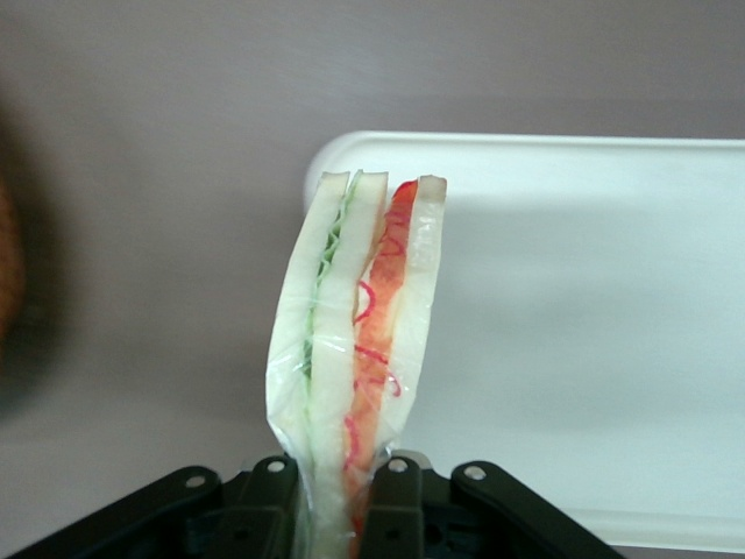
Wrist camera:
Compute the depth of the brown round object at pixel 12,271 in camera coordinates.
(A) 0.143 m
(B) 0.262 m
(B) 0.262 m
